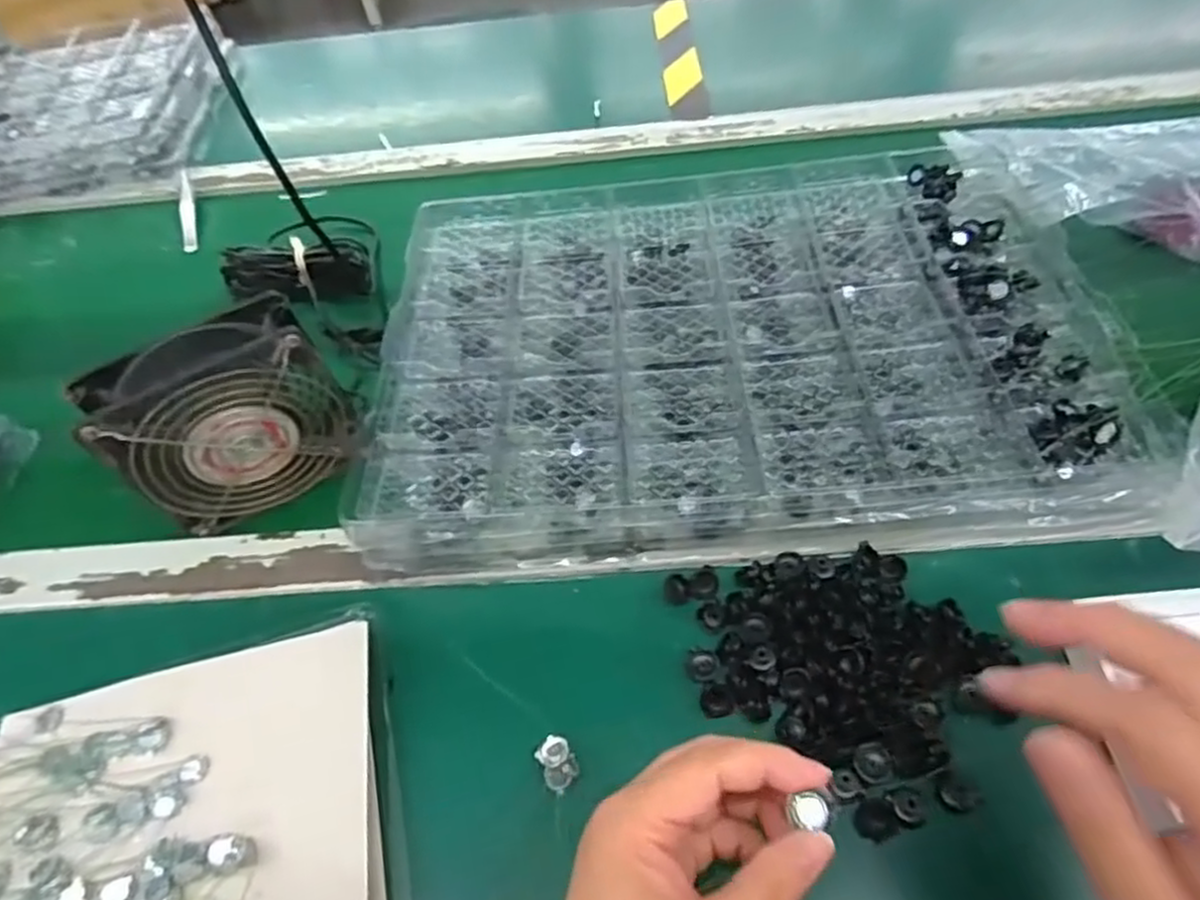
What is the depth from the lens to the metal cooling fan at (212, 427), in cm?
41.3
